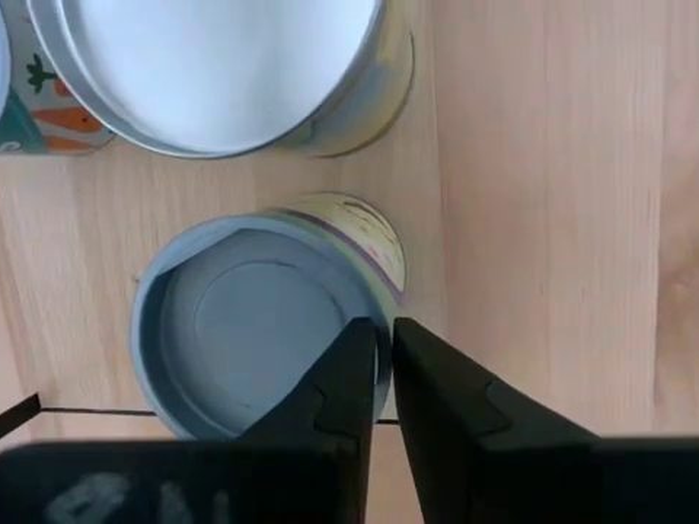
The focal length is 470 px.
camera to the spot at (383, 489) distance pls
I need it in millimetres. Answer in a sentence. That's 258 millimetres.
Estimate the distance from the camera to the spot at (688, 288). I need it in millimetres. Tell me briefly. 211 millimetres from the camera.
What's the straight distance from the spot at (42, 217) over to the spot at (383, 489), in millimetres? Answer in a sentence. I'd say 220 millimetres.
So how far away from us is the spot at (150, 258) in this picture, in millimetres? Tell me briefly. Looks like 202 millimetres.
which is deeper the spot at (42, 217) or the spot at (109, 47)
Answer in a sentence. I think the spot at (42, 217).
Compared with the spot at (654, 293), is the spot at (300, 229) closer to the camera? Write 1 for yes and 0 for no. 1
